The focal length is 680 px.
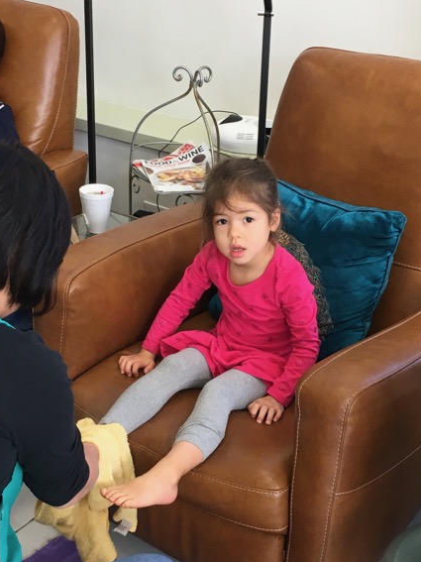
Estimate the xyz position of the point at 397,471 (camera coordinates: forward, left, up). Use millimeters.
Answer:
(1368, -375, -381)

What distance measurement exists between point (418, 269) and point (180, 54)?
1.46 metres

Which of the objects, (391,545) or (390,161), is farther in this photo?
(390,161)

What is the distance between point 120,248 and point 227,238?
29 cm

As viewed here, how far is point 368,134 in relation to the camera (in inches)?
64.6

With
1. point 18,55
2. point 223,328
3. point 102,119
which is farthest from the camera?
point 102,119

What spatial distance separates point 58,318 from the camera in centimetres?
149

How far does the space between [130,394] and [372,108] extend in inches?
34.9

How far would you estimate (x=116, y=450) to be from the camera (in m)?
1.26

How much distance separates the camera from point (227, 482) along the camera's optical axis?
1.25m

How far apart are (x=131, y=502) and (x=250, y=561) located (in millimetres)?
309

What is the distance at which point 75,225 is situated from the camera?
7.47 ft

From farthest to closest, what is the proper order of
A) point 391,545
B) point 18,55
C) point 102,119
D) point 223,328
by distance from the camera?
point 102,119 > point 18,55 > point 223,328 > point 391,545

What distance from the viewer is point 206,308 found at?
1849mm

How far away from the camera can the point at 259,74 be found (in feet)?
7.99

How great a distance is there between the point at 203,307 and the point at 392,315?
0.50m

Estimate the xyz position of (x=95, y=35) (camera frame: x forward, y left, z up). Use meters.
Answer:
(2.84, 0.48, 1.02)

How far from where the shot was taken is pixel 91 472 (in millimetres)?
1012

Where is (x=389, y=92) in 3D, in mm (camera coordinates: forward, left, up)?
(1619, -427, 449)

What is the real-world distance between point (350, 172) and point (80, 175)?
40.3 inches

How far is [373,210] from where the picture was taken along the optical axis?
1.56 meters

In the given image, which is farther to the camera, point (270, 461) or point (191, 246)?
point (191, 246)
